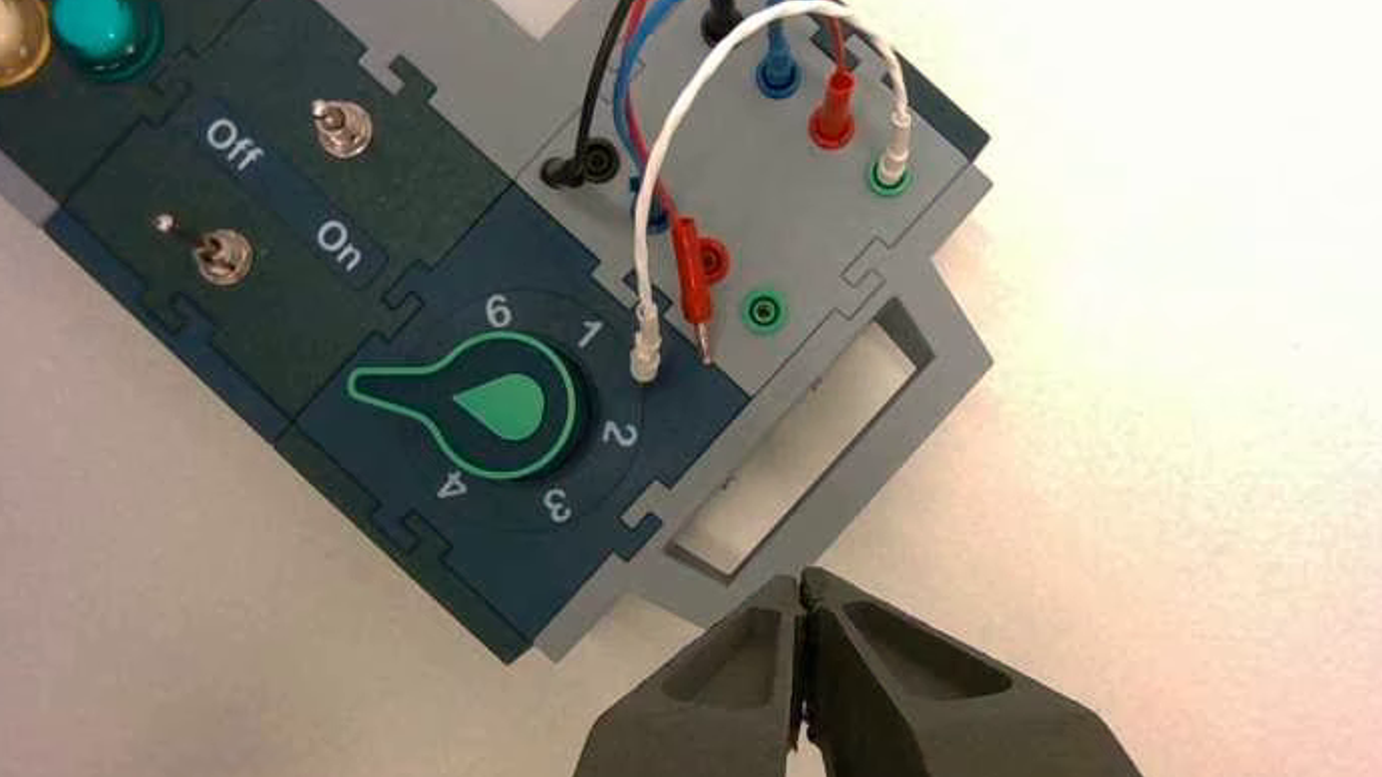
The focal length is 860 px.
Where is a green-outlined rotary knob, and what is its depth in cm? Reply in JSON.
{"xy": [504, 404], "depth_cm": 24.0}
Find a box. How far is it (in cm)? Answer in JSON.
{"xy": [450, 272], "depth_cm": 26.2}
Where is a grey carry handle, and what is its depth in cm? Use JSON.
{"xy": [921, 400], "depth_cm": 25.9}
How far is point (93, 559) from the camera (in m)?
0.348
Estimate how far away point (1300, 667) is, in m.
0.340
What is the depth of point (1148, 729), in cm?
34.0
